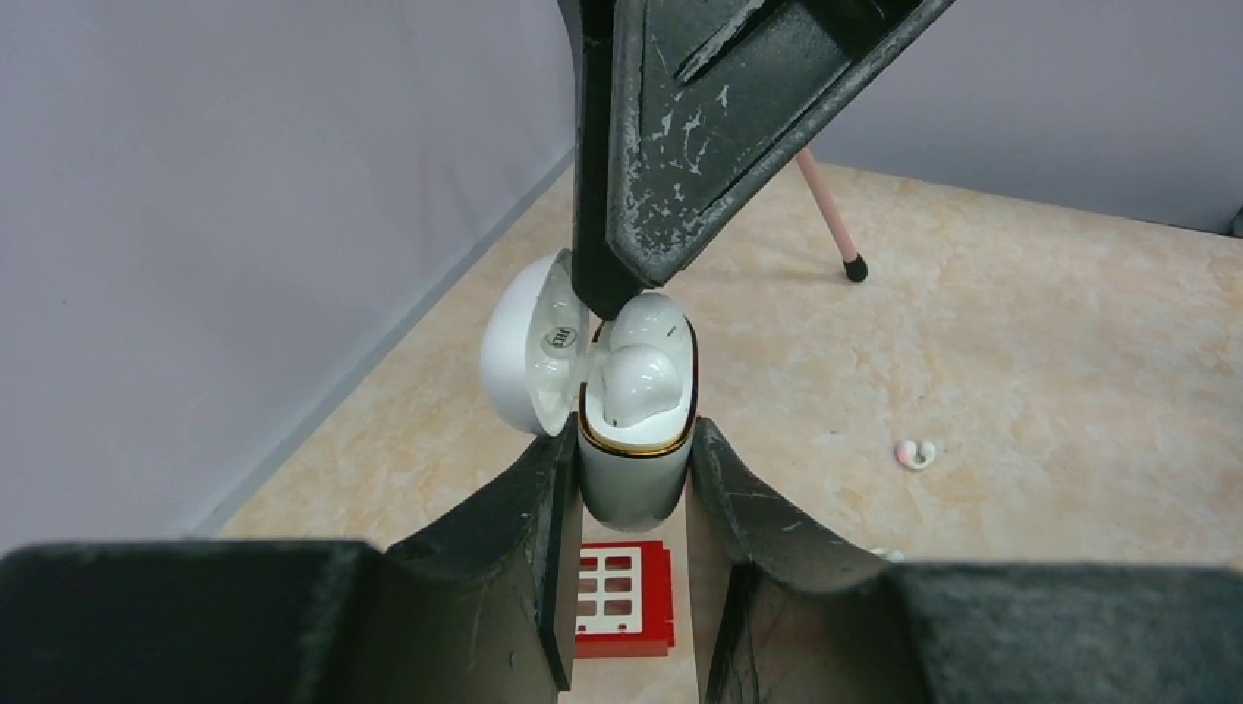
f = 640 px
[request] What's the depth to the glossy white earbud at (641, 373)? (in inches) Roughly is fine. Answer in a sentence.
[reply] The distance between the camera and the glossy white earbud at (641, 373) comes out to 5 inches.
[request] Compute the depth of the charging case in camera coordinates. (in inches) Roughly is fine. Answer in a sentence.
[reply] Looking through the camera, the charging case is about 5 inches away.
